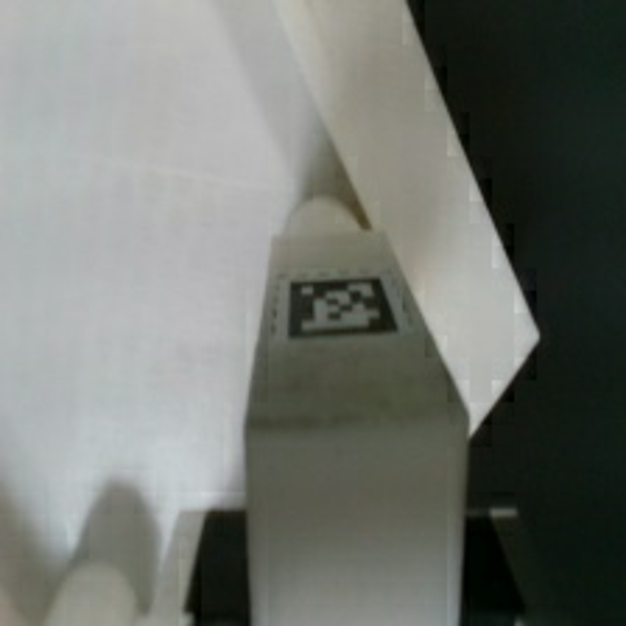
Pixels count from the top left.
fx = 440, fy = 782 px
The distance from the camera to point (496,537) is three inches.
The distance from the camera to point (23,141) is six inches.
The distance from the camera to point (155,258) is six inches.
